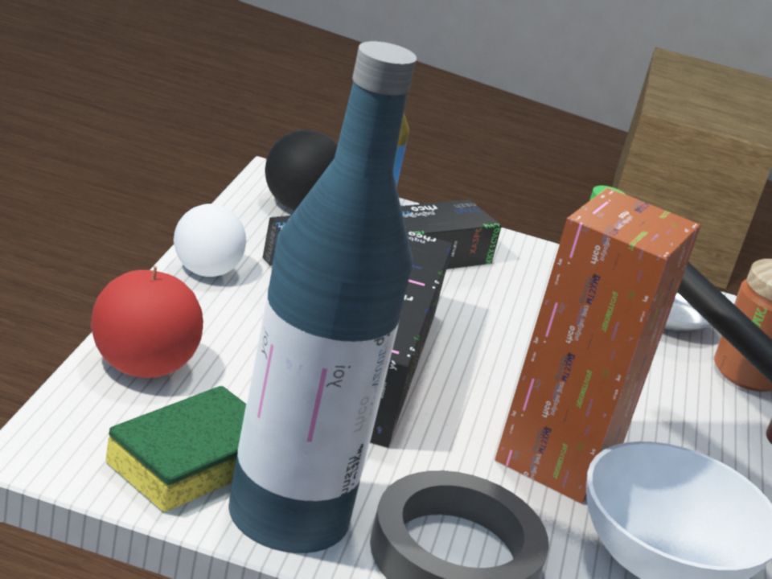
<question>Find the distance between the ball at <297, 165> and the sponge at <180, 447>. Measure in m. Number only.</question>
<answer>0.392</answer>
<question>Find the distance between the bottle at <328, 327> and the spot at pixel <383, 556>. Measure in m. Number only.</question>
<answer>0.158</answer>
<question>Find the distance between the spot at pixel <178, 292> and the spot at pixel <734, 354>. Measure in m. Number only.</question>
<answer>0.455</answer>
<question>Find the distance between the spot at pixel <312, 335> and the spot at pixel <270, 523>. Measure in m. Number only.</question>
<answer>0.131</answer>
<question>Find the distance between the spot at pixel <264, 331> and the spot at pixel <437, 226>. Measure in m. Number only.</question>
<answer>0.408</answer>
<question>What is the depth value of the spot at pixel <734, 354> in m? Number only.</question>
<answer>1.060</answer>
